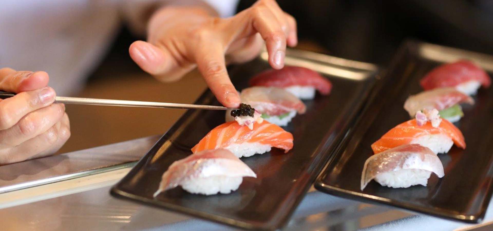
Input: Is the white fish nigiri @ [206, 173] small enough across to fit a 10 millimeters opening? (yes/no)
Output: No.
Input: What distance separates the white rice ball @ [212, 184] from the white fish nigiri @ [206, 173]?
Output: About 10 millimeters apart.
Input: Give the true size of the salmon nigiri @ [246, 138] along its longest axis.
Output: close to 75 millimeters
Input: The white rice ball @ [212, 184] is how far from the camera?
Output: The depth is 501 millimeters.
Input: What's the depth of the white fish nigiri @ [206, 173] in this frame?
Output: Approximately 496 millimeters.
